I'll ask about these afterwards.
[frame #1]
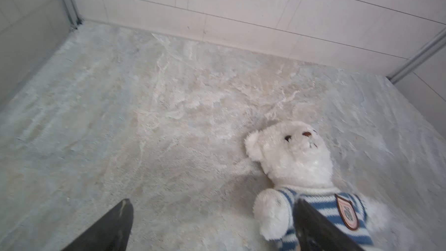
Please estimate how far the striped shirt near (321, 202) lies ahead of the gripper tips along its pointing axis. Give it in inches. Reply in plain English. 3.3 in along the approach axis.
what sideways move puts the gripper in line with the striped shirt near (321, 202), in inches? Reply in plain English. It's 5.8 in to the right.
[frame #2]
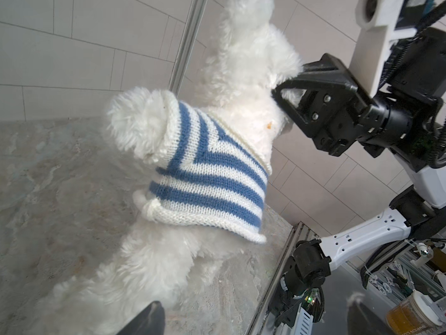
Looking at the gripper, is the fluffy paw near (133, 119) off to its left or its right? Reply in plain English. Easy: left.
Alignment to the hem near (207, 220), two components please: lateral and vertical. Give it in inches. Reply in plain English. Needs 1.2 in to the left and 0.2 in up to point at the hem near (207, 220).
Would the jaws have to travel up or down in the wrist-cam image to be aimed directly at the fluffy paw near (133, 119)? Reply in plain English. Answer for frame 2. Nudge it up.
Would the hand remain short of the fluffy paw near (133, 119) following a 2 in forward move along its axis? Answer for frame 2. yep
